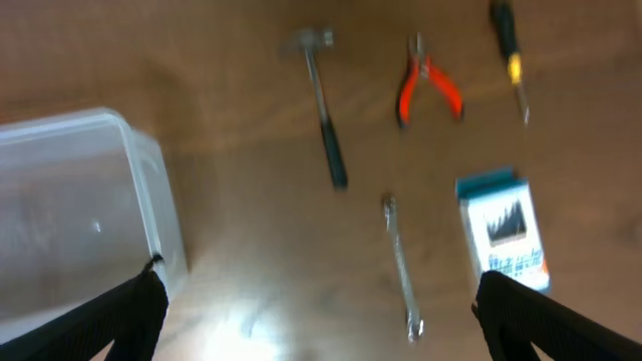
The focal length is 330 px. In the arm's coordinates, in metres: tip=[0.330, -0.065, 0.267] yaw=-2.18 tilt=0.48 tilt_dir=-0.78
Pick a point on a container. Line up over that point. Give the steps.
Container: pixel (87, 211)
Where the gripper would land: (296, 219)
Error right in the picture ≈ -0.230 m
Error up in the picture ≈ 0.009 m
Picture right, in the arm's axes = (cos(yaw), sin(yaw)) = (cos(-2.18), sin(-2.18)) = (-0.572, -0.820)
Picture up, in the arm's axes = (-sin(yaw), cos(yaw)) = (0.820, -0.572)
Move = error right × picture right + error up × picture up = -0.230 × (-0.572, -0.820) + 0.009 × (0.820, -0.572) = (0.139, 0.183) m
Goal = tip + move = (0.330, -0.065) + (0.139, 0.183) = (0.469, 0.118) m
Distance to move = √(0.139² + 0.183²) = 0.230 m
Lined up already (within 0.02 m)? 0.230 ≥ 0.02, so no
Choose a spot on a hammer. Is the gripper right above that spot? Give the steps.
Hammer: pixel (311, 40)
Where the gripper would land: (296, 219)
Error right in the picture ≈ 0.015 m
Error up in the picture ≈ 0.208 m
Picture right, in the arm's axes = (cos(yaw), sin(yaw)) = (cos(-2.18), sin(-2.18)) = (-0.572, -0.820)
Picture up, in the arm's axes = (-sin(yaw), cos(yaw)) = (0.820, -0.572)
Move = error right × picture right + error up × picture up = 0.015 × (-0.572, -0.820) + 0.208 × (0.820, -0.572) = (0.162, -0.131) m
Goal = tip + move = (0.330, -0.065) + (0.162, -0.131) = (0.492, -0.196) m
Distance to move = √(0.162² + (-0.131)²) = 0.208 m
Lined up (within 0.02 m)? 0.208 ≥ 0.02, so no
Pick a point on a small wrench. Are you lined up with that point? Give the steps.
Small wrench: pixel (413, 319)
Where the gripper would land: (296, 219)
Error right in the picture ≈ 0.139 m
Error up in the picture ≈ -0.117 m
Picture right, in the arm's axes = (cos(yaw), sin(yaw)) = (cos(-2.18), sin(-2.18)) = (-0.572, -0.820)
Picture up, in the arm's axes = (-sin(yaw), cos(yaw)) = (0.820, -0.572)
Move = error right × picture right + error up × picture up = 0.139 × (-0.572, -0.820) + (-0.117) × (0.820, -0.572) = (-0.175, -0.047) m
Goal = tip + move = (0.330, -0.065) + (-0.175, -0.047) = (0.155, -0.112) m
Distance to move = √((-0.175)² + (-0.047)²) = 0.181 m
Lined up (within 0.02 m)? 0.181 ≥ 0.02, so no
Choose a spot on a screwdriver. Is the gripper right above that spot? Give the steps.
Screwdriver: pixel (503, 19)
Where the gripper would land: (296, 219)
Error right in the picture ≈ 0.241 m
Error up in the picture ≈ 0.239 m
Picture right, in the arm's axes = (cos(yaw), sin(yaw)) = (cos(-2.18), sin(-2.18)) = (-0.572, -0.820)
Picture up, in the arm's axes = (-sin(yaw), cos(yaw)) = (0.820, -0.572)
Move = error right × picture right + error up × picture up = 0.241 × (-0.572, -0.820) + 0.239 × (0.820, -0.572) = (0.058, -0.334) m
Goal = tip + move = (0.330, -0.065) + (0.058, -0.334) = (0.388, -0.399) m
Distance to move = √(0.058² + (-0.334)²) = 0.339 m
Lined up (within 0.02 m)? 0.339 ≥ 0.02, so no
